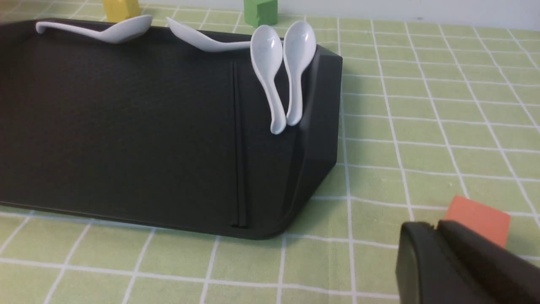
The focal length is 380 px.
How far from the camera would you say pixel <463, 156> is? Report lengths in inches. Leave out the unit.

13.6

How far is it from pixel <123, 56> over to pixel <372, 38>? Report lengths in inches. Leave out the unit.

12.6

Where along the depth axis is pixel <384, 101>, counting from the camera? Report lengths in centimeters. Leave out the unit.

40.8

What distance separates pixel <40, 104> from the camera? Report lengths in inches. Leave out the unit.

15.2

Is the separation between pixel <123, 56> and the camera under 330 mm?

no

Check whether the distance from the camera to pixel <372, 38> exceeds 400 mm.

yes

